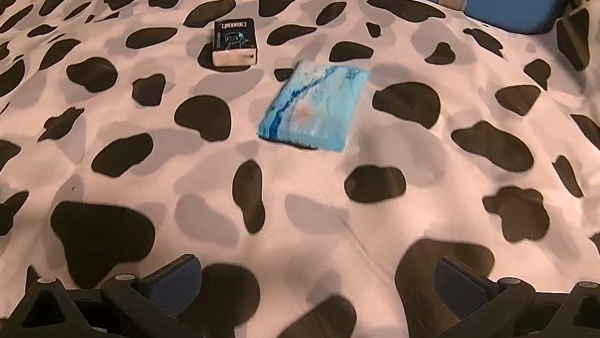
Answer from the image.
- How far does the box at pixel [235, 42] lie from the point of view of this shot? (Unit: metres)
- 0.380 m
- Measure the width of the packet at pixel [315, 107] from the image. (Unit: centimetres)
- 7.8 cm
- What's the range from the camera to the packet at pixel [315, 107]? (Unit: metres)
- 0.329 m
